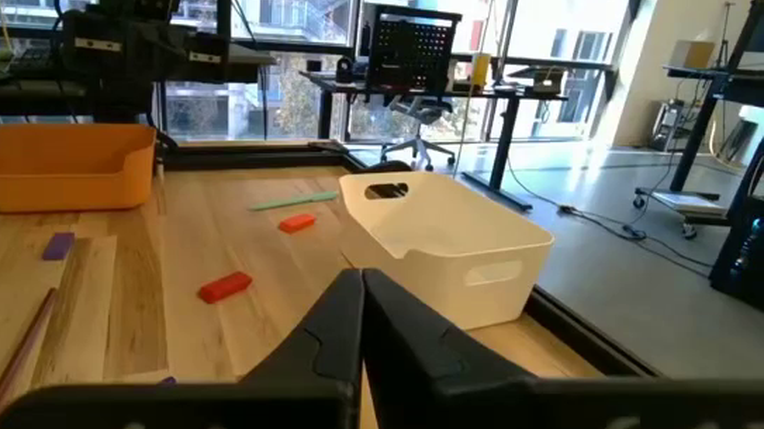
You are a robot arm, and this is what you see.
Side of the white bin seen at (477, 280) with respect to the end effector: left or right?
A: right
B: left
A
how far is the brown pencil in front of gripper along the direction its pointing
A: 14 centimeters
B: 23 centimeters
A
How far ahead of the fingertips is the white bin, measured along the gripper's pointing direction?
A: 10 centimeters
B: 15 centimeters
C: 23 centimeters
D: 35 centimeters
C
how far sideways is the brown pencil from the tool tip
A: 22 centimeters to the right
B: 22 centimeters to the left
B
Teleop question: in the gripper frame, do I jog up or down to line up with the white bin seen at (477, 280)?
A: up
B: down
B
